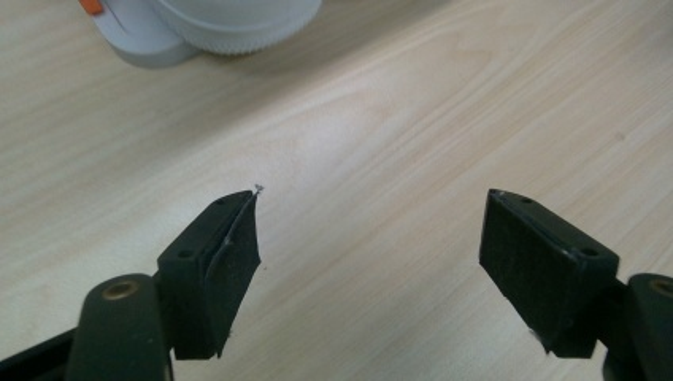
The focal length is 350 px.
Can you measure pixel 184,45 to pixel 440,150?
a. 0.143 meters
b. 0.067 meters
a
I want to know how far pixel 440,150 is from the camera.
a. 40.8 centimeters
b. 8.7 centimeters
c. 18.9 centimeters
c
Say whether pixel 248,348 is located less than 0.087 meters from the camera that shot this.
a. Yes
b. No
b
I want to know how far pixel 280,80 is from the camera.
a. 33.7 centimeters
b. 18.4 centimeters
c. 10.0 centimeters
b
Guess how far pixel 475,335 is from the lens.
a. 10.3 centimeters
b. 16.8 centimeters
b
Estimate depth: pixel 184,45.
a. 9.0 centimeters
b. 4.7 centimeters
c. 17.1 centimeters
c
